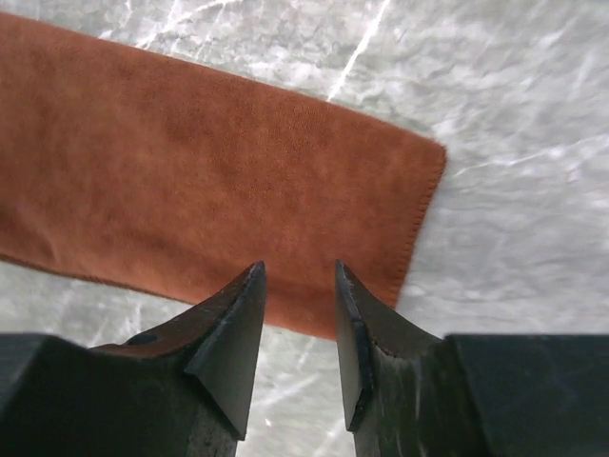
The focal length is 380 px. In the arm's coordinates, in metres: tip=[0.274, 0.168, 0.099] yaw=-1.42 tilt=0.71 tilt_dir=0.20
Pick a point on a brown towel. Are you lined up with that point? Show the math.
Brown towel: at (157, 173)
Going straight down, the gripper lands at: (309, 234)
Offset right in the picture ≈ -0.093 m
Offset up in the picture ≈ 0.036 m
Picture right, in the arm's axes = (cos(yaw), sin(yaw)) = (cos(-1.42), sin(-1.42)) = (0.150, -0.989)
Picture up, in the arm's axes = (-sin(yaw), cos(yaw)) = (0.989, 0.150)
Move = offset right * picture right + offset up * picture up = -0.093 * (0.150, -0.989) + 0.036 * (0.989, 0.150) = (0.022, 0.097) m
Goal = tip + move = (0.274, 0.168) + (0.022, 0.097) = (0.296, 0.265) m
Distance to move = sqrt(0.022^2 + 0.097^2) = 0.099 m
Lined up (within 0.02 m)? 0.099 >= 0.02, so no
